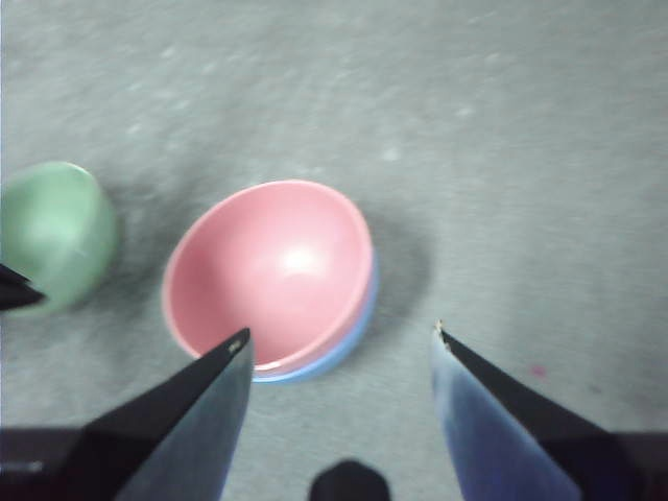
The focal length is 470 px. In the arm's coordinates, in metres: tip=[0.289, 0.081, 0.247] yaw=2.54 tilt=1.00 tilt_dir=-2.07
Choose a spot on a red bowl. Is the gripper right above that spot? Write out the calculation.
Red bowl: pixel (269, 271)
Going straight down, the gripper lands at: (391, 485)
Error right in the picture ≈ -0.093 m
Error up in the picture ≈ 0.160 m
Picture right, in the arm's axes = (cos(yaw), sin(yaw)) = (cos(2.54), sin(2.54)) = (-0.824, 0.566)
Picture up, in the arm's axes = (-sin(yaw), cos(yaw)) = (-0.566, -0.824)
Move = error right × picture right + error up × picture up = -0.093 × (-0.824, 0.566) + 0.160 × (-0.566, -0.824) = (-0.014, -0.184) m
Goal = tip + move = (0.289, 0.081) + (-0.014, -0.184) = (0.275, -0.103) m
Distance to move = √((-0.014)² + (-0.184)²) = 0.185 m
Lined up (within 0.02 m)? 0.185 ≥ 0.02, so no
